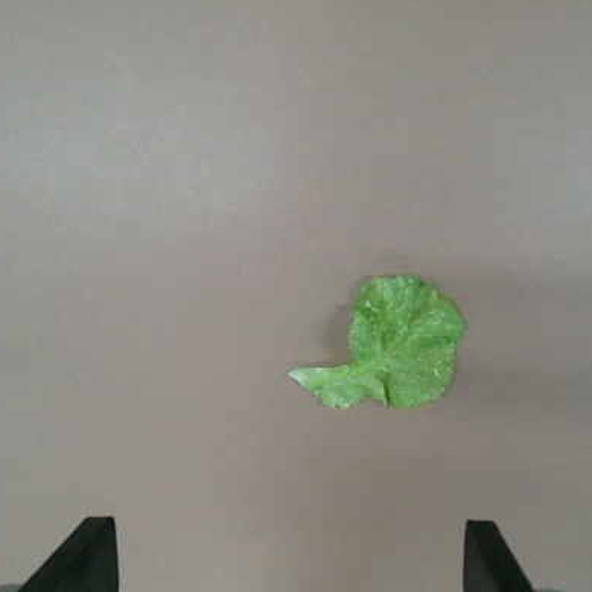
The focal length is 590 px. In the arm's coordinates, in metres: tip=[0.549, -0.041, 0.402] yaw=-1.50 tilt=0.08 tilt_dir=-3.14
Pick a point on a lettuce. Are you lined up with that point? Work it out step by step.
Lettuce: pixel (408, 327)
Going straight down, the gripper lands at: (319, 326)
Offset right in the picture ≈ 0.085 m
Offset up in the picture ≈ -0.002 m
Picture right, in the arm's axes = (cos(yaw), sin(yaw)) = (cos(-1.50), sin(-1.50)) = (0.071, -0.997)
Picture up, in the arm's axes = (-sin(yaw), cos(yaw)) = (0.997, 0.071)
Move = offset right * picture right + offset up * picture up = 0.085 * (0.071, -0.997) + (-0.002) * (0.997, 0.071) = (0.004, -0.085) m
New position = tip + move = (0.549, -0.041) + (0.004, -0.085) = (0.553, -0.126) m
Distance to move = sqrt(0.004^2 + (-0.085)^2) = 0.085 m
Lined up (within 0.02 m)? 0.085 >= 0.02, so no
